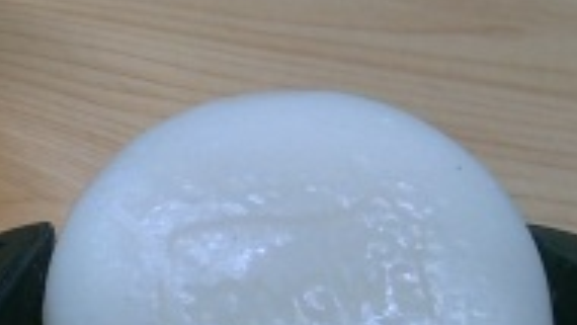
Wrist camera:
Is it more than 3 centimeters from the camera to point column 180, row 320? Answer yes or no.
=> yes
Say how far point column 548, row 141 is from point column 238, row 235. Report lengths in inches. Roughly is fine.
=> ~5 inches
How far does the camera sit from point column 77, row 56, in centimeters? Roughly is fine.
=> ~19 centimeters
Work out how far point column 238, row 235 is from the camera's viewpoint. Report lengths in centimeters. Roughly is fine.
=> ~8 centimeters
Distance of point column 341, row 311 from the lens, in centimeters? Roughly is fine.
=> ~7 centimeters
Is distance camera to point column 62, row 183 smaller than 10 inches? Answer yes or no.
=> yes
